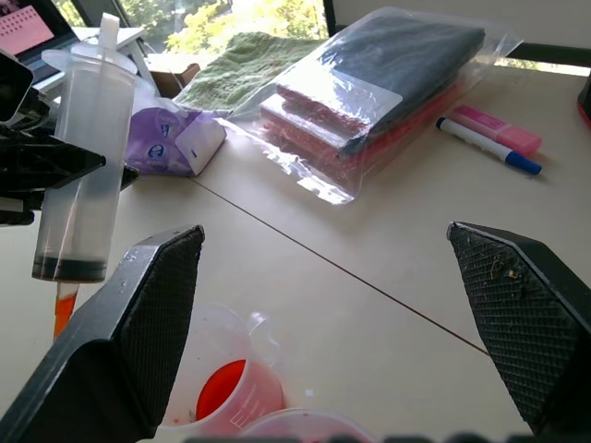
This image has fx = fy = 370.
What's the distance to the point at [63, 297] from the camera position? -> 20.4 cm, roughly.
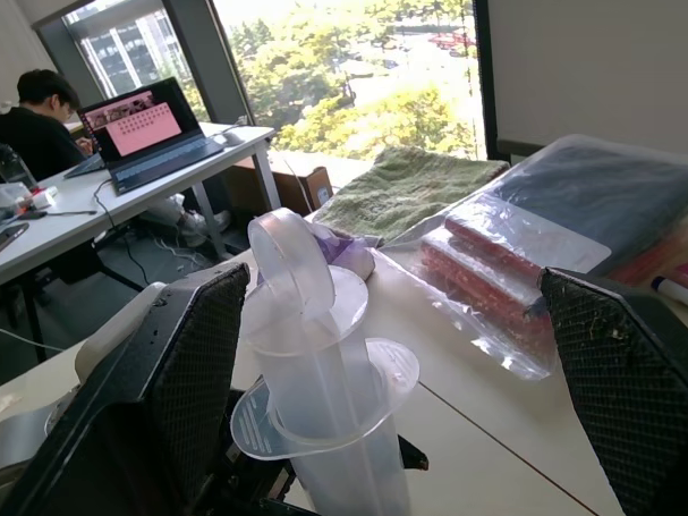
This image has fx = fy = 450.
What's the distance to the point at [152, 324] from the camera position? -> 6.8 cm, roughly.
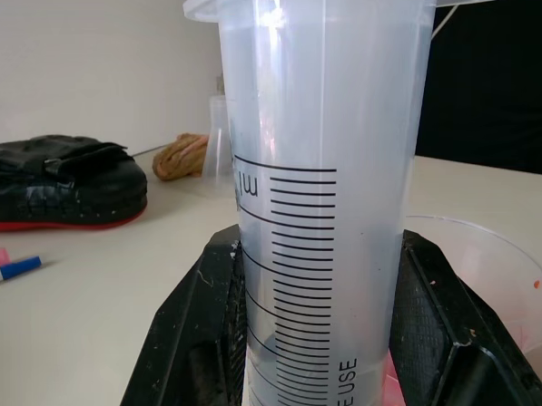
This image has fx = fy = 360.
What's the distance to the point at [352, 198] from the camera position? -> 6.4 cm, roughly.
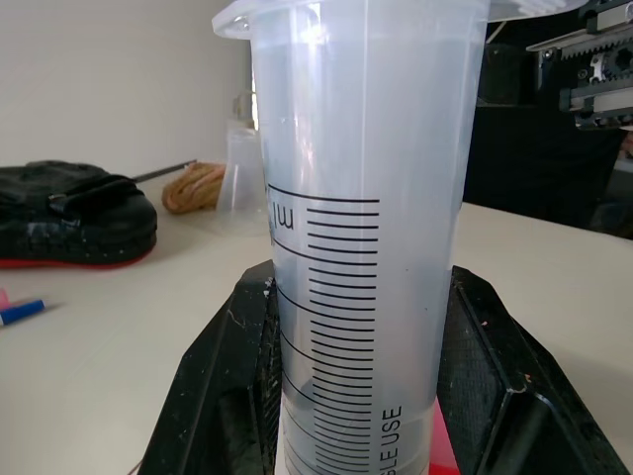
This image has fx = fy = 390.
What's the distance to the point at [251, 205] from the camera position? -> 51.3 cm, roughly.
